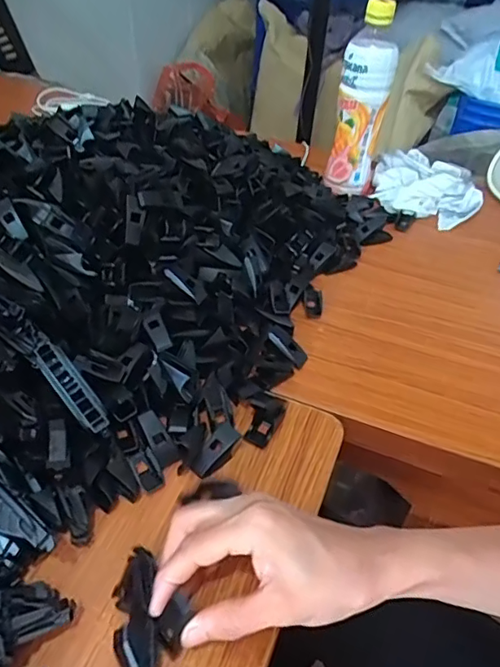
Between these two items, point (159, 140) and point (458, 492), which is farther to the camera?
point (159, 140)

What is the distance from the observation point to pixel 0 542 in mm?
291

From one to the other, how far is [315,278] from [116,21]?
1.40m

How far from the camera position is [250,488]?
0.37 m

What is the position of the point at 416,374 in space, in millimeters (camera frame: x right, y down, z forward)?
(146, 36, 465)

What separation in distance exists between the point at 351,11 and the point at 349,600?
1.74m

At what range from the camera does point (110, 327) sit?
1.344 ft

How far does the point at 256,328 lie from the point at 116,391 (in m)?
0.15

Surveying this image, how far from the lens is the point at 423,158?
2.291ft

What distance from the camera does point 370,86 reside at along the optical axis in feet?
1.99

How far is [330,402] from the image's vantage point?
0.44 metres

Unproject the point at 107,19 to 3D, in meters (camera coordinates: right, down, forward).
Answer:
(-0.420, -0.920, 1.569)

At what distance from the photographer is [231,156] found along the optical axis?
1.921 feet

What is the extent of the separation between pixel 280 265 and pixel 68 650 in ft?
1.24

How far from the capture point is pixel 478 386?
459 mm

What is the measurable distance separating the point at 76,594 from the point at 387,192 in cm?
55.6

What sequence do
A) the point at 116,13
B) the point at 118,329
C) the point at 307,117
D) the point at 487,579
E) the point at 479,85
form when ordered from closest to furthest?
the point at 487,579 < the point at 118,329 < the point at 479,85 < the point at 307,117 < the point at 116,13

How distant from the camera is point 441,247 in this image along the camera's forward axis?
0.64 m

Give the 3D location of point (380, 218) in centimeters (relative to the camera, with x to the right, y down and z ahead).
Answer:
(15.7, -13.7, 64.1)

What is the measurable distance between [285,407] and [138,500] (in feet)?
0.44

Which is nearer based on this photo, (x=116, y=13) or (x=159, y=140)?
(x=159, y=140)

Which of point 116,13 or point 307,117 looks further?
point 116,13

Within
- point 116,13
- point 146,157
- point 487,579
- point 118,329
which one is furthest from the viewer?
point 116,13
